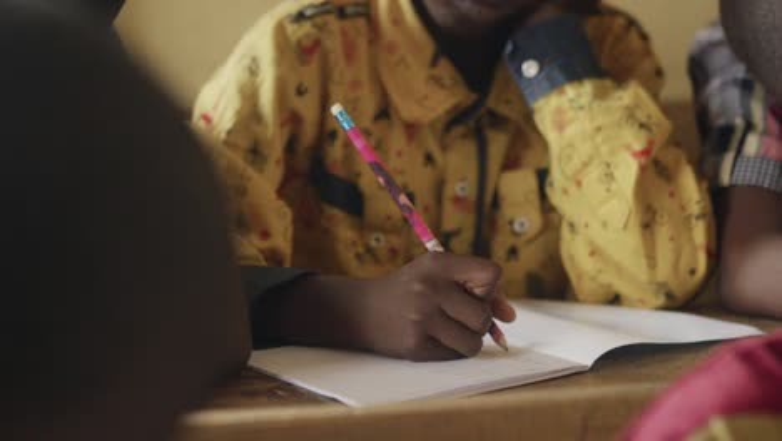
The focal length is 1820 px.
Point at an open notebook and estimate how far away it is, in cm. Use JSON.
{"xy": [495, 366], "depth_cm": 100.8}
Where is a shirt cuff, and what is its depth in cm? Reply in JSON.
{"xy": [550, 55], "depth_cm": 126.2}
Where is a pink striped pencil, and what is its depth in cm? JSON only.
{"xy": [398, 196], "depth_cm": 108.6}
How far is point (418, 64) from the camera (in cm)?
124.6
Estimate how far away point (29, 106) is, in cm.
55.5
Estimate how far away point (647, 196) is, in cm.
126.1
